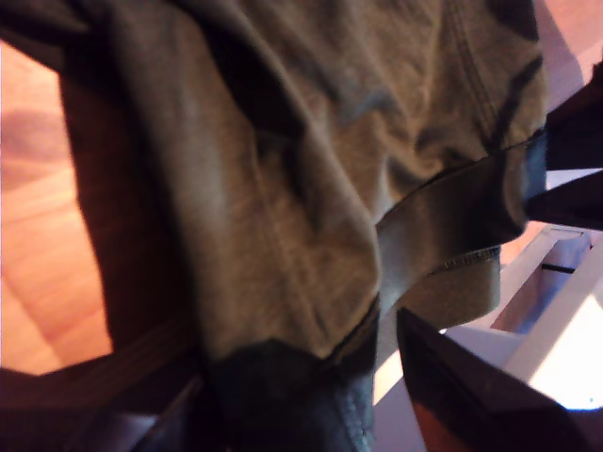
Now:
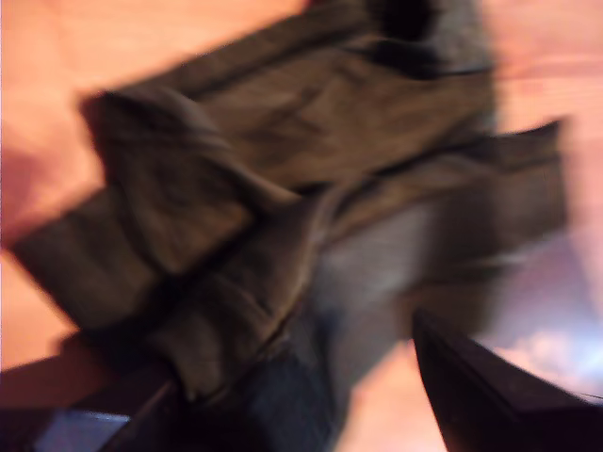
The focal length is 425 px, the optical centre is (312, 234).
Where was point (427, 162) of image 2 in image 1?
out of view
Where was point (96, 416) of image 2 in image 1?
on the gripper
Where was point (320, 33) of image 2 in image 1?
out of view
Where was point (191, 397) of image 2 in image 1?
on the gripper
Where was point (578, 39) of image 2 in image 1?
out of view
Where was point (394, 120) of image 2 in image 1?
out of view
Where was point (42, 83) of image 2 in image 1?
out of view
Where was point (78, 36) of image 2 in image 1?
out of view
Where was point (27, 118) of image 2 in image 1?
out of view
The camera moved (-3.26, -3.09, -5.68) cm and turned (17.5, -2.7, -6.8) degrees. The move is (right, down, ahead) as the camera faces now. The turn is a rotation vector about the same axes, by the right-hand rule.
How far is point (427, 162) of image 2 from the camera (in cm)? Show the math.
Same point in image 1: out of view, so can't triangulate
Depth by eye ≈ 20.9 cm
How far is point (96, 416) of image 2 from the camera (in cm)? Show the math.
Same point in image 1: it moves with the camera, so can't triangulate
Depth by eye ≈ 6.5 cm
